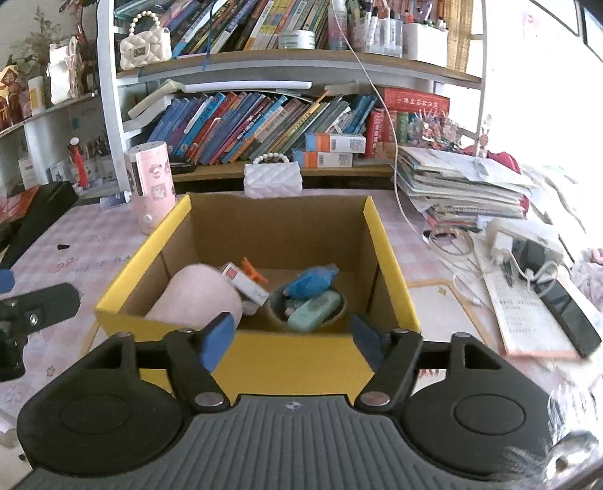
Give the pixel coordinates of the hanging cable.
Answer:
[381, 94]

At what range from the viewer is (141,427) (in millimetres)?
43

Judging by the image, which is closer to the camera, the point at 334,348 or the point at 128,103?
the point at 334,348

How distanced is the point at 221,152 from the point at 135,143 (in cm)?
25.4

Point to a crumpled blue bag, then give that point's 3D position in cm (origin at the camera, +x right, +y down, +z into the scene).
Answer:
(311, 281), at (2.1, 3.1, 28.2)

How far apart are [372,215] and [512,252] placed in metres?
0.302

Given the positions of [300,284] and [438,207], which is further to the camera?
[438,207]

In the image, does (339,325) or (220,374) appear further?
(339,325)

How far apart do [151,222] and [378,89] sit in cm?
66.2

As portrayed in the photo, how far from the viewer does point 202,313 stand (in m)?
0.226

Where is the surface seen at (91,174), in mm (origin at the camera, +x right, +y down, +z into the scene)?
(-666, -254, 749)

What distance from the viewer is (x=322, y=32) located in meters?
0.527

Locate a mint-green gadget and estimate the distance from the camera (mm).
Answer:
(315, 311), 268 mm

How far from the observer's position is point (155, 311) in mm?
221

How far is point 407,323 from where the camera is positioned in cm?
17.9

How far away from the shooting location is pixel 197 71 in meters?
0.597

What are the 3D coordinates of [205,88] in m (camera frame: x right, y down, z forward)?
(-0.199, -0.378, 0.560)

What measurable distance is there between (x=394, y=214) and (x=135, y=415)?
57.7 cm

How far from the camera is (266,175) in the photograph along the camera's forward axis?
0.595 m

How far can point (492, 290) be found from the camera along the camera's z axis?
343mm
